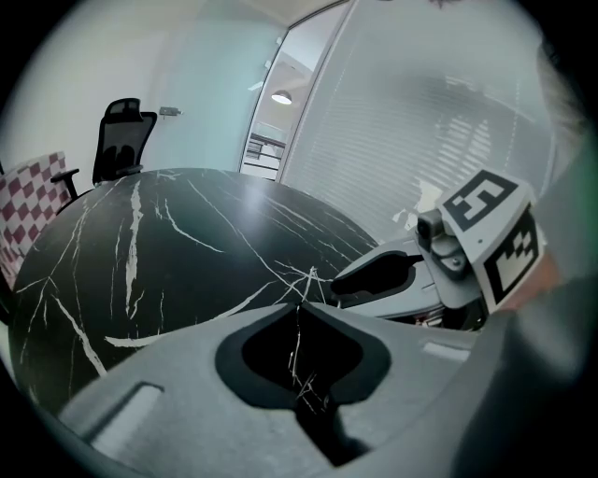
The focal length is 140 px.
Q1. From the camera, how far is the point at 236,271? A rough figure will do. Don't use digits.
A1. sixteen centimetres

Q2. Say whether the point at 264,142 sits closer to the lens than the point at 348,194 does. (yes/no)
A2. no

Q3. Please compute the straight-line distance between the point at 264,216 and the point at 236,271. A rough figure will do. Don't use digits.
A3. seventeen centimetres

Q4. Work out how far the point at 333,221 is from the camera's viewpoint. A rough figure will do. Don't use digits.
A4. forty-three centimetres

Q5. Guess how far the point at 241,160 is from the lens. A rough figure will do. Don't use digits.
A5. one hundred forty-six centimetres

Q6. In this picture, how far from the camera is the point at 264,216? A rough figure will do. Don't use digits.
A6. thirty-one centimetres

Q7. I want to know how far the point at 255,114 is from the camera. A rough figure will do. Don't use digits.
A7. one hundred twenty-three centimetres

